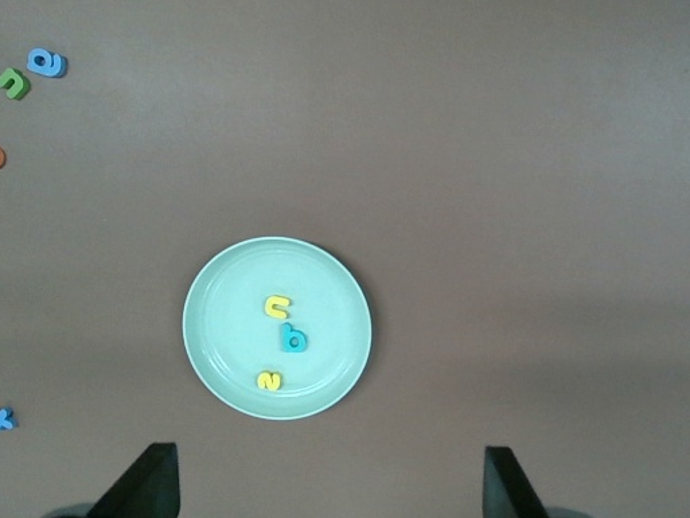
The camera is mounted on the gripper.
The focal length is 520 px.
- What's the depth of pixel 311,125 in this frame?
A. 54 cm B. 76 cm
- A
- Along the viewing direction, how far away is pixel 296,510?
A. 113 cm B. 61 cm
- B
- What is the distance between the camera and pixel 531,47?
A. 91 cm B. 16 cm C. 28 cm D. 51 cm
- D
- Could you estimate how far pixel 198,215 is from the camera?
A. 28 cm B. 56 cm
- B
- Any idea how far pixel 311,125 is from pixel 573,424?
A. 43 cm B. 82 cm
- A
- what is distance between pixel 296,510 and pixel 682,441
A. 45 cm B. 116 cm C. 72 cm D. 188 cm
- A
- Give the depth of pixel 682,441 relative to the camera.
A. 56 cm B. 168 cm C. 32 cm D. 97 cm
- A
